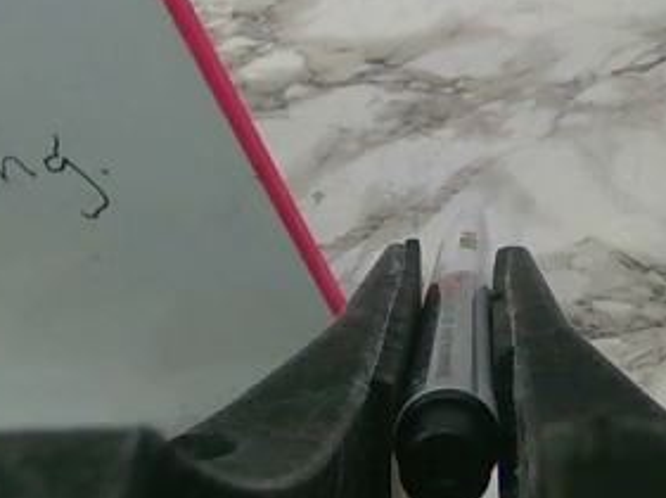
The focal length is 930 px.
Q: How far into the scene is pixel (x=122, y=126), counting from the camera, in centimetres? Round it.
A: About 33 cm.
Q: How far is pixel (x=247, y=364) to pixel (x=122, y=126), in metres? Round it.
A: Close to 0.13 m.
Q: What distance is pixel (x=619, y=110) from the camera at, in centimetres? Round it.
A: I'd estimate 48 cm.
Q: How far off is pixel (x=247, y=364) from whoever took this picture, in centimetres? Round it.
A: Looks like 41 cm.
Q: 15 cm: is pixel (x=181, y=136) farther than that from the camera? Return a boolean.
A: True
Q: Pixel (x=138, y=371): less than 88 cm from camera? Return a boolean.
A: True
